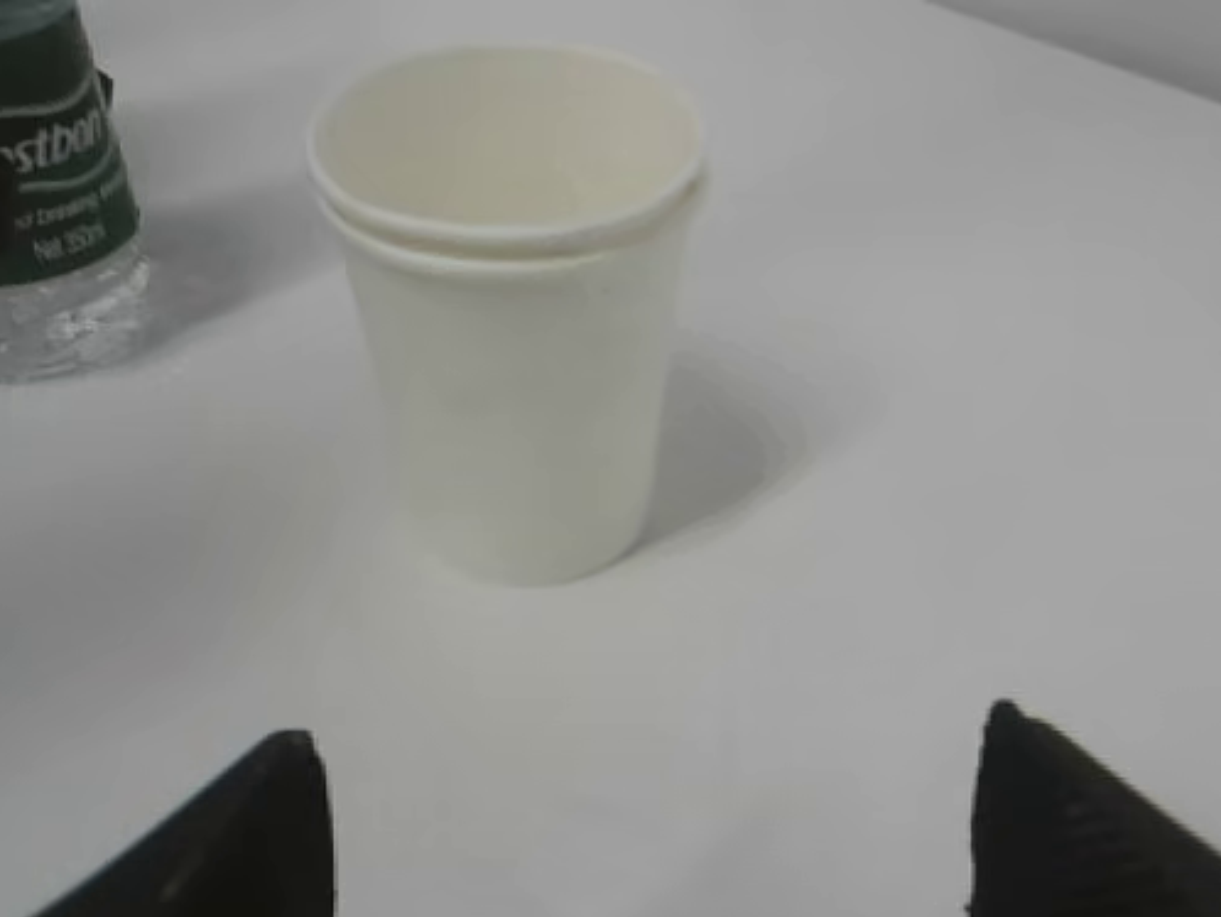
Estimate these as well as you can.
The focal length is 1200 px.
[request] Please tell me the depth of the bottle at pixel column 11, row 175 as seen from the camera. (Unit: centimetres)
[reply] around 26.6 centimetres
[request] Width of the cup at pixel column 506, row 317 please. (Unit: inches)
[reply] around 2.3 inches
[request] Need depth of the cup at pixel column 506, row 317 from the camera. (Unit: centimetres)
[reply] around 20.0 centimetres
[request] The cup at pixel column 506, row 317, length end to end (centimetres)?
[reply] around 10.5 centimetres
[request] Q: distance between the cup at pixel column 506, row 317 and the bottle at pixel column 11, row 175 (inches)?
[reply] around 5.6 inches
